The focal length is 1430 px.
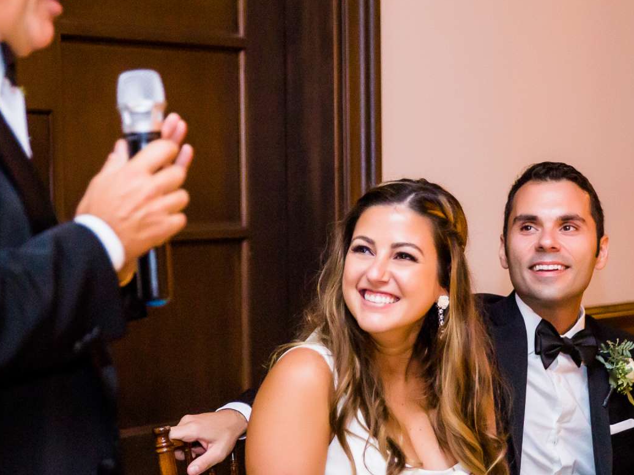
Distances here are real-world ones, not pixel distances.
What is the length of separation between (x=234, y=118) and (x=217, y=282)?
38cm

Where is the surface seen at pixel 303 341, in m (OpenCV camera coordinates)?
(-0.02, 0.18, 2.49)

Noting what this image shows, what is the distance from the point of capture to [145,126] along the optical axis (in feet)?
4.78

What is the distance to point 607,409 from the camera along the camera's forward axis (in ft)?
9.35

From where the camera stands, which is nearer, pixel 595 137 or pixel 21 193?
pixel 21 193

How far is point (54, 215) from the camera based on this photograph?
1.58m

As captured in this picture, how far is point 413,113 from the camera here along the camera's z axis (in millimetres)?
3457

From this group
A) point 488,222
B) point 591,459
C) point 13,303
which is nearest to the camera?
point 13,303

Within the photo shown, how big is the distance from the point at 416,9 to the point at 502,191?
22.1 inches

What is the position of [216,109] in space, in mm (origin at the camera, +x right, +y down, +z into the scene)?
(-228, -291, 3242)

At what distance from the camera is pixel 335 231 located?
268cm

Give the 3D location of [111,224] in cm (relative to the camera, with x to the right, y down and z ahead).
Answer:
(-20, -1, 139)

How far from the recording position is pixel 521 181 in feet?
9.90

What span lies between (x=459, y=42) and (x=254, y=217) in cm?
73

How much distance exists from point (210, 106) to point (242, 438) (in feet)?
3.25

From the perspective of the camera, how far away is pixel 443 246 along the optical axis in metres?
2.51

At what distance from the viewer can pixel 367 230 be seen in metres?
2.48

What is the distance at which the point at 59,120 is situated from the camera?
289 cm

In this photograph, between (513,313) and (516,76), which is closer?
(513,313)

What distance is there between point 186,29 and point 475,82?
0.85m

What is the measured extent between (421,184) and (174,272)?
0.80 metres

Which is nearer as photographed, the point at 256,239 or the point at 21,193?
the point at 21,193

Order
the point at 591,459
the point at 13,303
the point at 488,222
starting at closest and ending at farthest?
the point at 13,303, the point at 591,459, the point at 488,222
